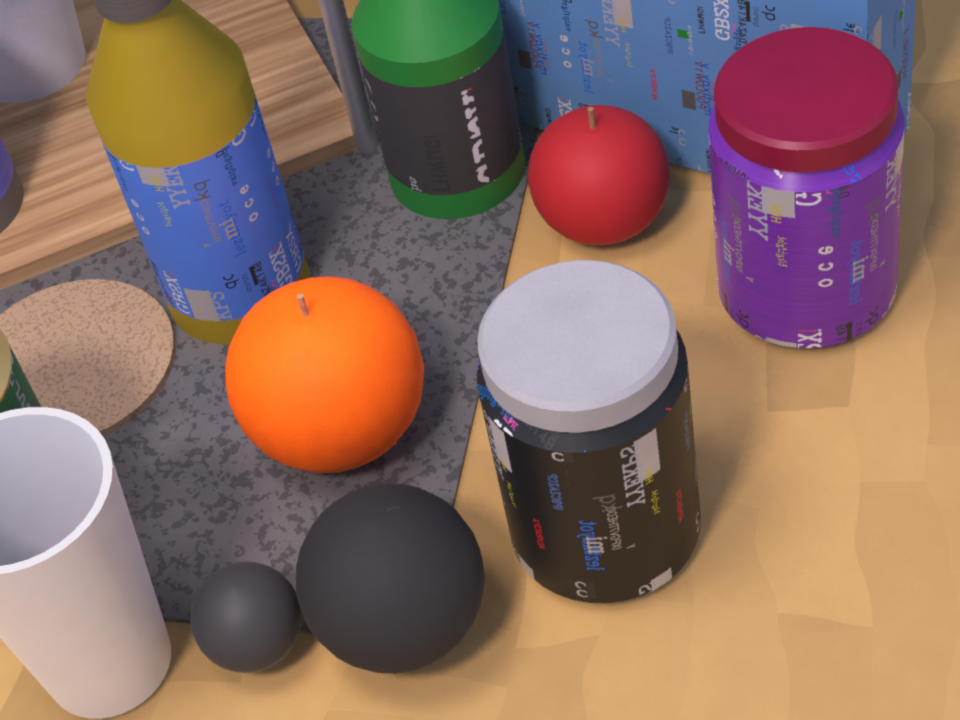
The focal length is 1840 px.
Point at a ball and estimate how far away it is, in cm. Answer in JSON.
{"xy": [245, 617], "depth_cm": 64.6}
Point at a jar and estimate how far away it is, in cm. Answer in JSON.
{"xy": [591, 429], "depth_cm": 59.5}
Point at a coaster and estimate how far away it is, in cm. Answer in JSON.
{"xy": [92, 349], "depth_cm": 78.4}
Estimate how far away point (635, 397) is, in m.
0.591
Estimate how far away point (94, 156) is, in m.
0.856
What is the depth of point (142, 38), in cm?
67.5
